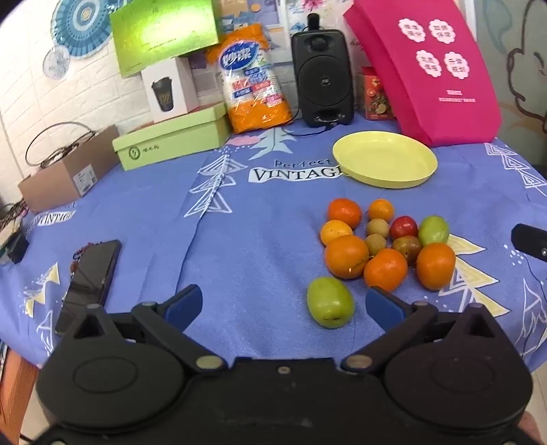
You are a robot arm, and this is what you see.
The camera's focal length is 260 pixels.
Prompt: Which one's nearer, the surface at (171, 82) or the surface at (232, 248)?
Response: the surface at (232, 248)

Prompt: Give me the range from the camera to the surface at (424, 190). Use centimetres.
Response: 33.7 centimetres

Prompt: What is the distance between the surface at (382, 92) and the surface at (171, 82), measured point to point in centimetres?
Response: 49.3 centimetres

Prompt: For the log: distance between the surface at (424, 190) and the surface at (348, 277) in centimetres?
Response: 21.1 centimetres

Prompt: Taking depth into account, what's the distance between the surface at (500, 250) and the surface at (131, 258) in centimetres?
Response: 47.0 centimetres

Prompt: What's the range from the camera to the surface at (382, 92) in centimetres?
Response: 50.2 centimetres

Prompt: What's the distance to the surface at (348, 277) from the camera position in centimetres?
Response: 23.2 centimetres

